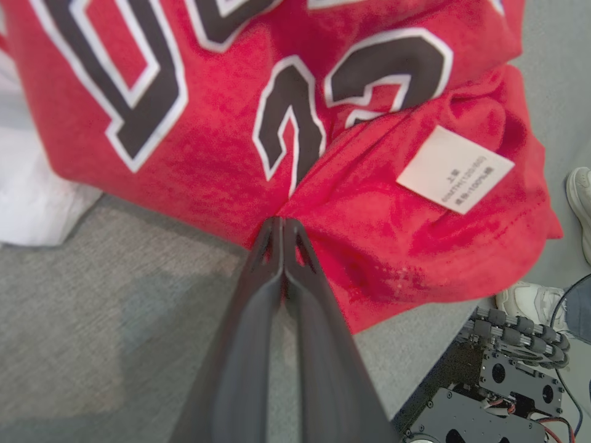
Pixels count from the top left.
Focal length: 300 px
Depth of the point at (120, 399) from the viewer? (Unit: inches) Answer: 4 in
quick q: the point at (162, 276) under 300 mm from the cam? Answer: Yes
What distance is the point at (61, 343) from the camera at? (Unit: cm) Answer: 9 cm
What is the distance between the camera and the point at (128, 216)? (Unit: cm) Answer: 11 cm
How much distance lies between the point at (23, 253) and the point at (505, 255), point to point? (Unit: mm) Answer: 195 mm
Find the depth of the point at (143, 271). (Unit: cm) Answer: 11 cm
